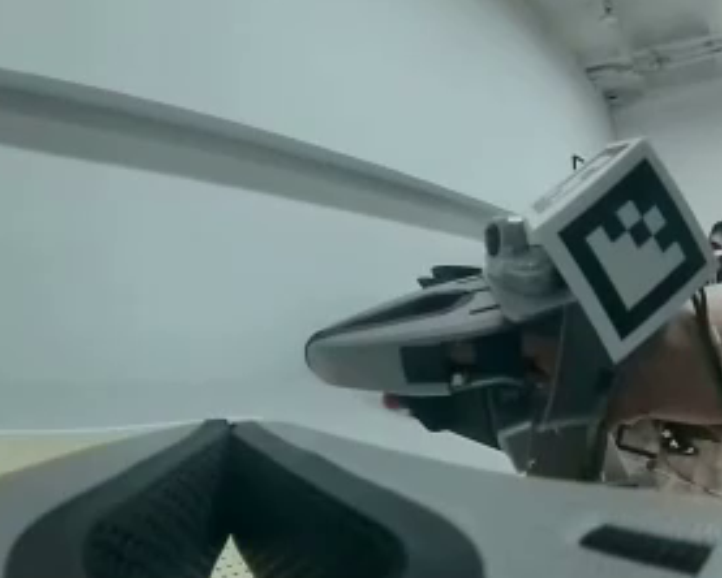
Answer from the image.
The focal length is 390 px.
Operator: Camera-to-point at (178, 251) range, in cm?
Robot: About 102.6 cm
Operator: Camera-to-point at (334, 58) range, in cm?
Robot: About 123.0 cm
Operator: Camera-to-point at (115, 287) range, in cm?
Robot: About 90.6 cm
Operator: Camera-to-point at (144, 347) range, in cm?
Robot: About 97.8 cm
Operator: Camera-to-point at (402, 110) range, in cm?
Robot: About 148.8 cm
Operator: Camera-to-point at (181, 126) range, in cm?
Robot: About 98.9 cm
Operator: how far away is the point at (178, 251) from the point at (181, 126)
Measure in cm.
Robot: About 37.5 cm
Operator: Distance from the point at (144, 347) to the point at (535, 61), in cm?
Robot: About 300.4 cm
